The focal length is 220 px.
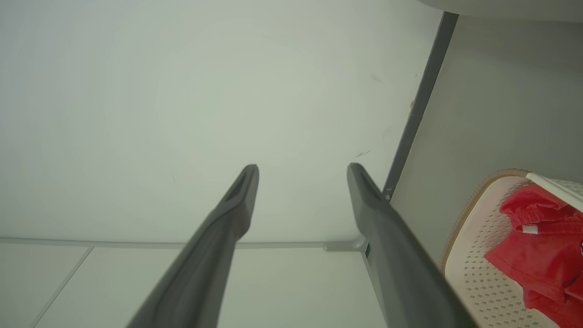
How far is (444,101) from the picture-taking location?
25.61 inches

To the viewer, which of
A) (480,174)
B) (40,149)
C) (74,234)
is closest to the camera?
(480,174)

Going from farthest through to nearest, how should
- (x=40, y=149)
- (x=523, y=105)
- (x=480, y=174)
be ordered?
(x=40, y=149) → (x=480, y=174) → (x=523, y=105)

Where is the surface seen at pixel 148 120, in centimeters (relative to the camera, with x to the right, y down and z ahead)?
(-44.5, -19.0, 68.6)

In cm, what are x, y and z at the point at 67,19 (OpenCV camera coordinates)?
(-56.9, -40.8, 52.7)

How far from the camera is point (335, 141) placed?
78.4 cm

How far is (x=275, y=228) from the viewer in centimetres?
99.1

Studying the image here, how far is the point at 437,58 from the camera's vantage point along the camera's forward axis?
65.5cm

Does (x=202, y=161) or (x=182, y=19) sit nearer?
(x=182, y=19)

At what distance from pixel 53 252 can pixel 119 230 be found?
233mm

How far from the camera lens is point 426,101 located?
718mm

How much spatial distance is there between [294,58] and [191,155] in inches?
17.98

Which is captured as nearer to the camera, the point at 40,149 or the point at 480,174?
the point at 480,174

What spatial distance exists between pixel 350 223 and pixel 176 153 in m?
0.75

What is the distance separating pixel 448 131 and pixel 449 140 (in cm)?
2.6

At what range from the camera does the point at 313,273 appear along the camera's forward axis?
1.04m

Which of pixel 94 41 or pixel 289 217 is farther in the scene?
pixel 289 217

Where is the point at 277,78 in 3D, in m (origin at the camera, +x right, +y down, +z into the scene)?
(-0.046, -0.302, 0.658)

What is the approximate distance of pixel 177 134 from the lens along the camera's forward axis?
28.51 inches

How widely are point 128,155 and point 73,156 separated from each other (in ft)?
0.62

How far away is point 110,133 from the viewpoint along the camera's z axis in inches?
27.34

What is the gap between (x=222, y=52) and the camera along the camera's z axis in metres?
0.61

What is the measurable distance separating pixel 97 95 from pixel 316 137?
0.67 m
